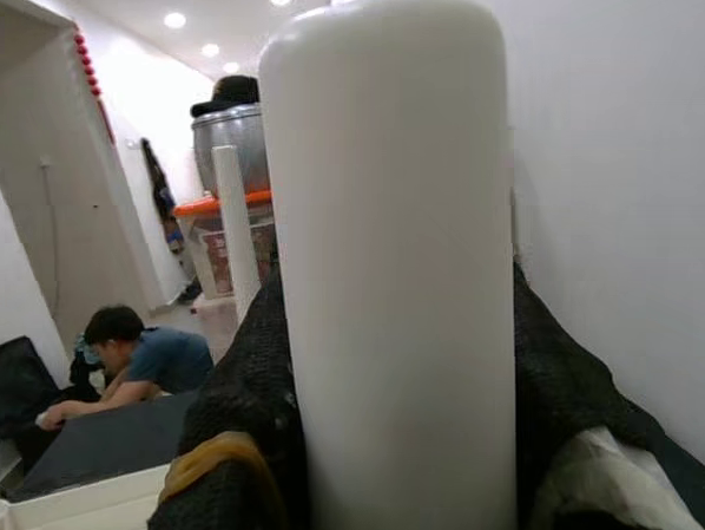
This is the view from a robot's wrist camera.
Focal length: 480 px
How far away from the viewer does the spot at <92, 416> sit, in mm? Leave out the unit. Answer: 787
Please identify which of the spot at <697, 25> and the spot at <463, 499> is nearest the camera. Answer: spot at <463, 499>
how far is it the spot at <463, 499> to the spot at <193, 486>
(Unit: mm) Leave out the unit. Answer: 33
